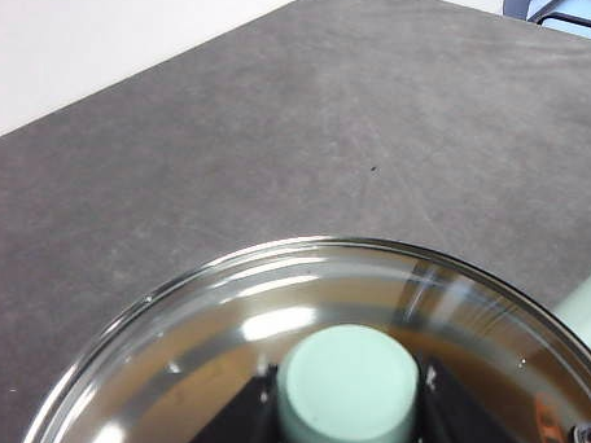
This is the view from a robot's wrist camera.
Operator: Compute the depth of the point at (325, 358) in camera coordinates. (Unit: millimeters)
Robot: about 116 mm
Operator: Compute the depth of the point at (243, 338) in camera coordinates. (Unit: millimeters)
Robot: about 180 mm
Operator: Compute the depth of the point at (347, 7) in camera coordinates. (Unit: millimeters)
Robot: about 760 mm
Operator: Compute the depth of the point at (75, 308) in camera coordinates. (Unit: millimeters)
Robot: about 386 mm
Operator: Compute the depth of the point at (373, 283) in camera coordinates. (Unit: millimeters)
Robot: about 185 mm
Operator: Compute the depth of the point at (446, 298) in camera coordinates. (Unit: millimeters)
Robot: about 179 mm
